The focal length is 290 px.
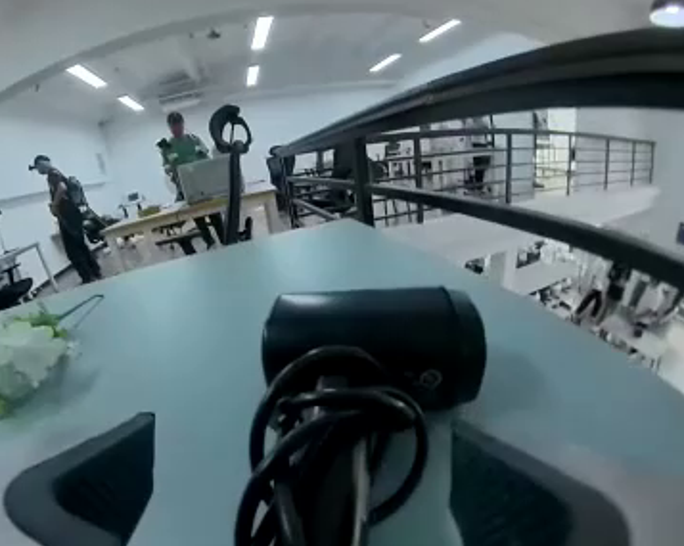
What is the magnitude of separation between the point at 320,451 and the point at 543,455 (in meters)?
0.121

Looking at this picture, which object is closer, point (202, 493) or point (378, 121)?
point (202, 493)

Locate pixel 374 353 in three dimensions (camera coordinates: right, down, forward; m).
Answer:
(0.016, 0.038, 0.136)

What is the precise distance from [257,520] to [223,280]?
13.09 inches

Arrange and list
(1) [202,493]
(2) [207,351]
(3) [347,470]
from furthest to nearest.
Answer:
(2) [207,351] > (1) [202,493] > (3) [347,470]

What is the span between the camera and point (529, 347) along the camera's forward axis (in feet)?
0.660

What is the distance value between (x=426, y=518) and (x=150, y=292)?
0.439m

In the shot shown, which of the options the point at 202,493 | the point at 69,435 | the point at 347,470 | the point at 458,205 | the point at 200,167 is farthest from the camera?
the point at 200,167

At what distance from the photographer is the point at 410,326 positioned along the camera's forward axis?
140mm

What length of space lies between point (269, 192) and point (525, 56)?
160.6cm

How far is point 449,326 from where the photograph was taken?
138 millimetres

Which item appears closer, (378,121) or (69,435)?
(69,435)

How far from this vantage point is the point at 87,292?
417 millimetres

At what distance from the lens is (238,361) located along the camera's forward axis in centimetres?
22.2

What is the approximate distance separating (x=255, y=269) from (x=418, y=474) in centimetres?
35.5

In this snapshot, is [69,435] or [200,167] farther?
[200,167]

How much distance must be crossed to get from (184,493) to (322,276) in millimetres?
278

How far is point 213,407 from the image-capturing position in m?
0.174

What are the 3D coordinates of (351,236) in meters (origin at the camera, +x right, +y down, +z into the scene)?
(0.017, -0.064, 0.508)

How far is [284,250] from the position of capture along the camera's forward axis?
1.597 feet

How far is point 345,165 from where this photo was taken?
2767 mm

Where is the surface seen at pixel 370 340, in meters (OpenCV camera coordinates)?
(0.014, 0.032, 0.138)

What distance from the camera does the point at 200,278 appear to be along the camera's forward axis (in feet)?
1.331
